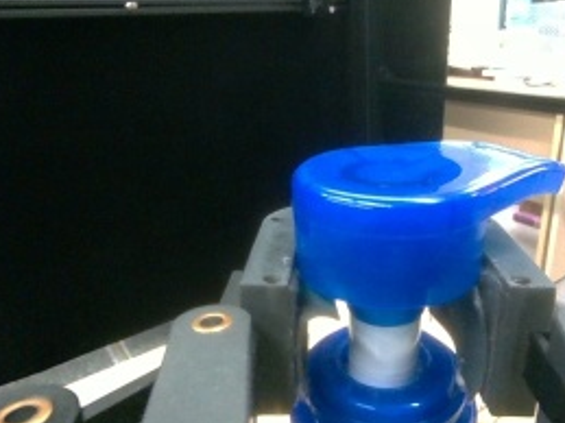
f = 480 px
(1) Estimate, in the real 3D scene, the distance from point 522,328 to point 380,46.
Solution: about 1.5 m
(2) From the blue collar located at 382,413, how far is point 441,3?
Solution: about 1.4 m
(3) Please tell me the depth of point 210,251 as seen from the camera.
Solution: about 1.4 m
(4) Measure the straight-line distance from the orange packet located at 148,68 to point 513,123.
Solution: not in frame
